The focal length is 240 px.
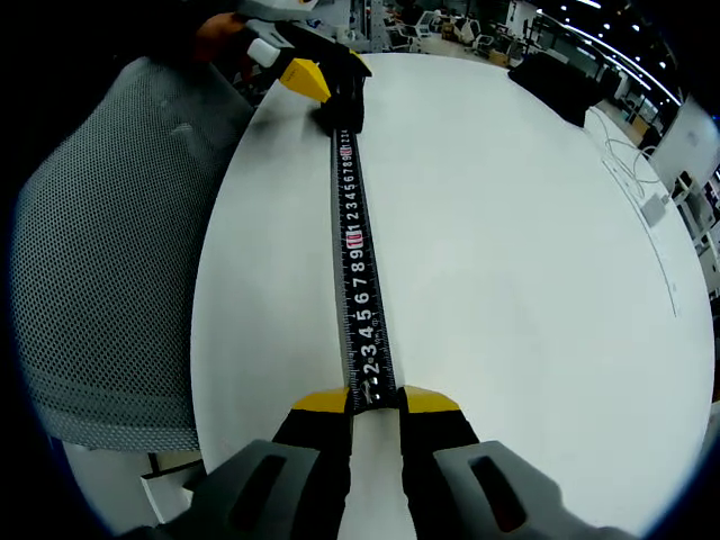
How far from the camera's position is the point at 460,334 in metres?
0.140

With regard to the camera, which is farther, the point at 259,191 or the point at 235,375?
the point at 259,191

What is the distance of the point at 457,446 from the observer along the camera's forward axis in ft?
0.202

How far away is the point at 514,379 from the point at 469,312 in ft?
0.188

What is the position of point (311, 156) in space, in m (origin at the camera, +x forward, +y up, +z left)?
(0.210, 0.118, 0.057)

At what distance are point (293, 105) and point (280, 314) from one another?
30.3 centimetres

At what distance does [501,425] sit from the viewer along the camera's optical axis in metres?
0.115

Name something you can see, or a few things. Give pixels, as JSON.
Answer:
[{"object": "grey mesh chair", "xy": [113, 246]}]

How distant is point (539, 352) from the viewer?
0.431 feet

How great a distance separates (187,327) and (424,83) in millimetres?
454

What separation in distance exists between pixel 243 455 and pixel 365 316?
0.095 metres

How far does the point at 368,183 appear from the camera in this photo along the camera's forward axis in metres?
0.191

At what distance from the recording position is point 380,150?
0.210 metres

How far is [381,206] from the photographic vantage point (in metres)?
0.180

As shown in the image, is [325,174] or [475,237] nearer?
[475,237]

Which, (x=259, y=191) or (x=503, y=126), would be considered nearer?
(x=259, y=191)

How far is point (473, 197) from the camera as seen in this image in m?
0.184

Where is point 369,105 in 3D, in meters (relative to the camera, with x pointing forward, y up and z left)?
(0.254, 0.223, 0.000)
